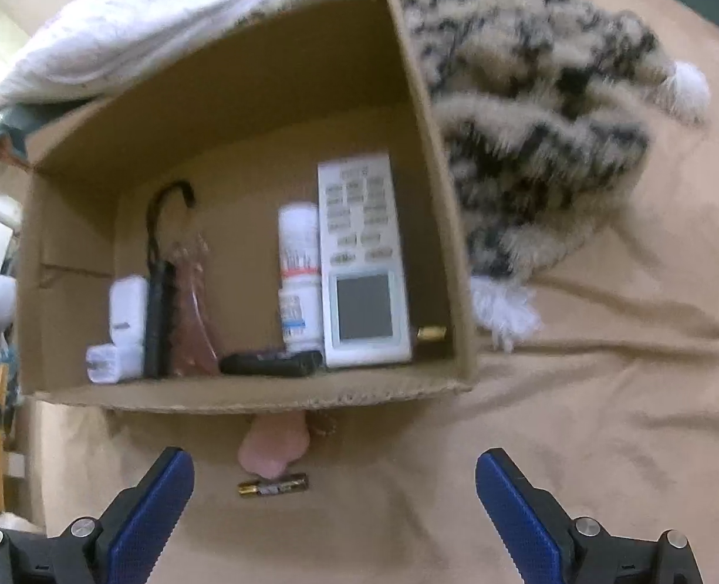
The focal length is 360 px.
Question: How far does the camera sit from the surface at 480,560? (Unit: centimeters) Leave out the unit.
Answer: 13.8

Question: Give the pixel coordinates of the beige bed.
Answer: 603,414

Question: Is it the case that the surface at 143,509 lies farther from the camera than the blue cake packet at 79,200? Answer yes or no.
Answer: No blue cake packet visible.

